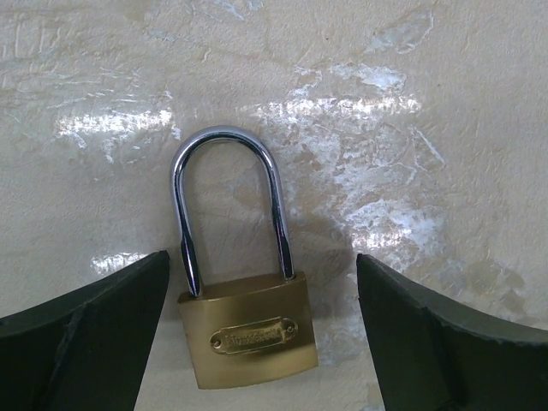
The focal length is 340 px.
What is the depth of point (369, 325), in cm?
12.8
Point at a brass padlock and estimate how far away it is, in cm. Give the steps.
Position in the image: (248, 325)
Opposite edges: (209, 127), (260, 382)
Apparent size = sqrt((260 - 209)^2 + (382 - 127)^2) = 260 px
Actual size ≈ 11.4 cm
Distance from the camera = focal length * actual size / apparent size = 340 * 11.4 / 260 = 14.9 cm
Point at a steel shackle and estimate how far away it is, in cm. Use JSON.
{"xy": [219, 133], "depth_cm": 14.0}
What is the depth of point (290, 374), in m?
0.150
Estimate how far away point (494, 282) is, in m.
0.170
